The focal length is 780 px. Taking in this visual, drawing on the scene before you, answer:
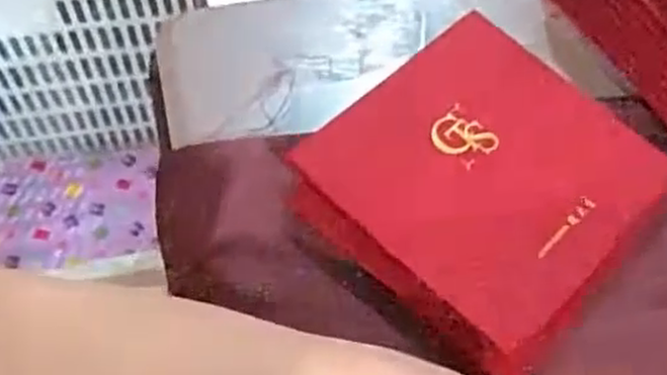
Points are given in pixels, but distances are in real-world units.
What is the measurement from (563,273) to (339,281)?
0.104 m

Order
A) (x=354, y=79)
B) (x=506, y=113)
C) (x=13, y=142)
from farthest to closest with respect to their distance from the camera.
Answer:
(x=13, y=142) → (x=354, y=79) → (x=506, y=113)

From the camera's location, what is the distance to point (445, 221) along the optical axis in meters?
0.363

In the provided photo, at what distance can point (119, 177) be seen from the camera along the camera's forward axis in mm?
1324

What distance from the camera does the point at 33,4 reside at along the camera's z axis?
1.060 metres

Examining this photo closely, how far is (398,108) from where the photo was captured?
1.240 ft

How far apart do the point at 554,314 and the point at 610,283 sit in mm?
32

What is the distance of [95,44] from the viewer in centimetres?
113.0

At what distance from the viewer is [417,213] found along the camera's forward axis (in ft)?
1.203

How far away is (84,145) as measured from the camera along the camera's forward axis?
4.223ft

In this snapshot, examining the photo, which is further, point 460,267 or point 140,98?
point 140,98

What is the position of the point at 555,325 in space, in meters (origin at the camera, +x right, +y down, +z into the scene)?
(0.100, 0.062, 0.344)

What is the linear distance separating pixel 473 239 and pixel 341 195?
6.6 centimetres

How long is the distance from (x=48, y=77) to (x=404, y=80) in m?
0.910

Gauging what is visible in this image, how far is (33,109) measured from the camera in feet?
3.988

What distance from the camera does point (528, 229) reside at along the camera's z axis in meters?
0.356

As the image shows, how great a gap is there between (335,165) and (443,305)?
84 mm

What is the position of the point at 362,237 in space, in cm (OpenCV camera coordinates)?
(1.4, 2.4, 36.9)

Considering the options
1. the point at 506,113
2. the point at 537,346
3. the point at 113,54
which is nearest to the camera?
the point at 537,346

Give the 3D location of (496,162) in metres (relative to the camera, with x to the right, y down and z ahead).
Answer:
(0.079, -0.012, 0.374)

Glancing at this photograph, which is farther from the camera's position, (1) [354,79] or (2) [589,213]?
(1) [354,79]

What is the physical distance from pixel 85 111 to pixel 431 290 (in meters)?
0.991

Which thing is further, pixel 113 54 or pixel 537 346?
pixel 113 54
